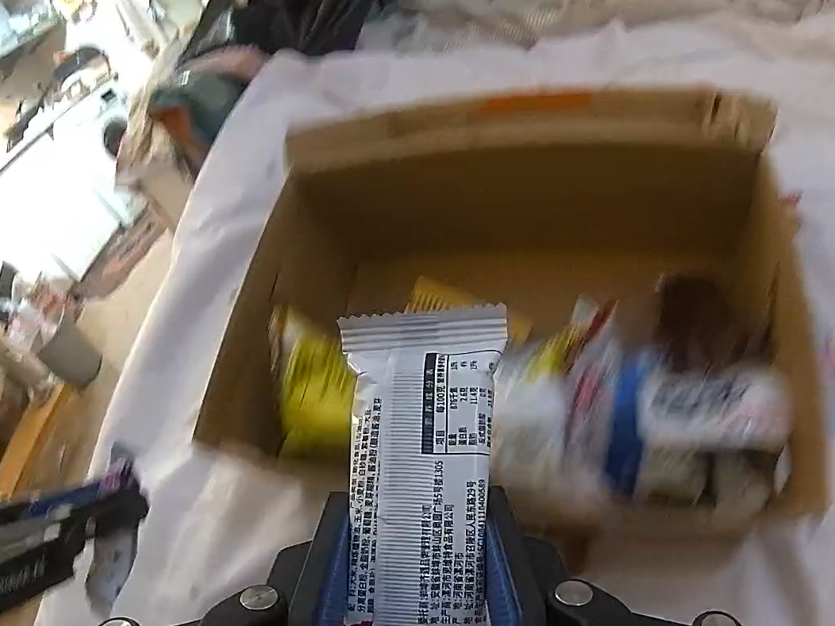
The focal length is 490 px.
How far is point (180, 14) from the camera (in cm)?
233.3
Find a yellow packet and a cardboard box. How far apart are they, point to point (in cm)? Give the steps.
Yellow packet: at (309, 366), depth ≈ 24.4 cm
Cardboard box: at (538, 201), depth ≈ 28.4 cm
Difference across the image ≈ 16.7 cm
Depth difference = 28.4 - 24.4 = 4.0 cm
Straight-line distance = √(difference across the image² + depth difference²) = √(16.7² + 4.0²) = 17.2 cm
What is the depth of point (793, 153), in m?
0.316
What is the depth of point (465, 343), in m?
0.115
